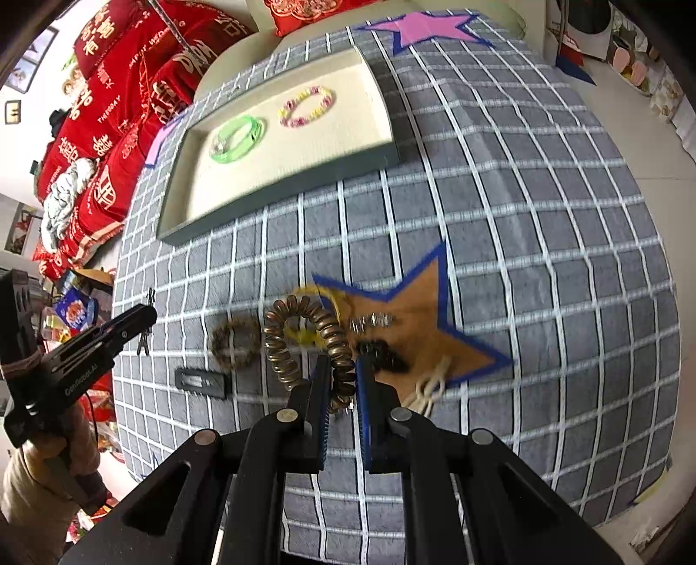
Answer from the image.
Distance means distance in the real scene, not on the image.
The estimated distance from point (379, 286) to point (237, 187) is 20.1cm.
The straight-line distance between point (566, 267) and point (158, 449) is 48.8cm.
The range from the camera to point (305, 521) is 17.7cm.
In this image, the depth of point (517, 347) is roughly 15.2cm.
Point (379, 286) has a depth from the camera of 19.5cm.
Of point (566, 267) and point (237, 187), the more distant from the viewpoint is point (237, 187).
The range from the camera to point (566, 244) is 14.8cm.
